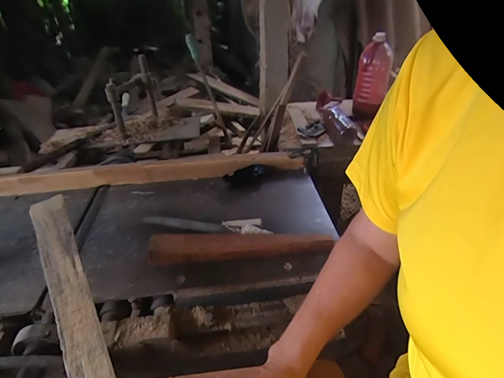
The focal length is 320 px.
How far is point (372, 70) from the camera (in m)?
1.341
